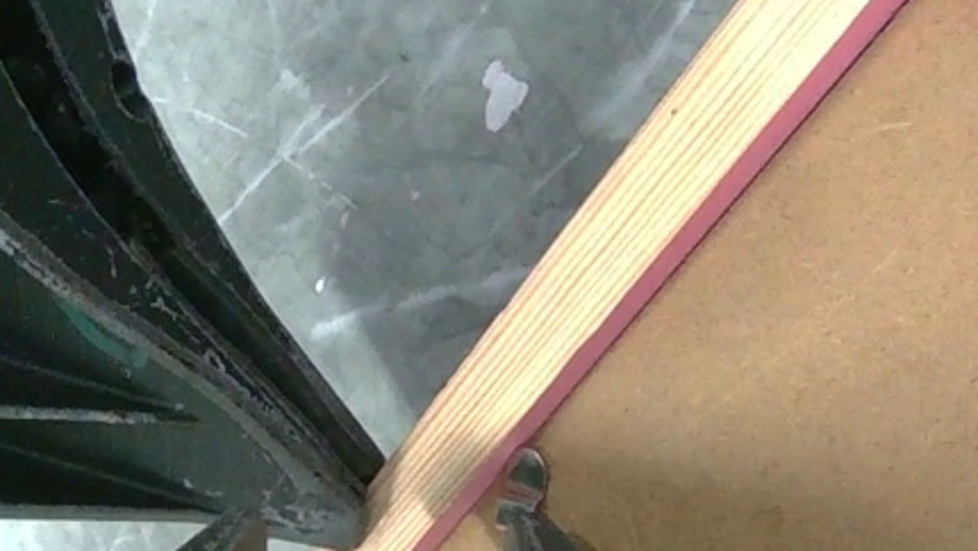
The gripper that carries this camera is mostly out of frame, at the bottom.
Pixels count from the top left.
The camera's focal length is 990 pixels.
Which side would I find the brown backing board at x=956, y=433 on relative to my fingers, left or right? Right.
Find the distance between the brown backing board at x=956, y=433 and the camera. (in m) 0.112 m.
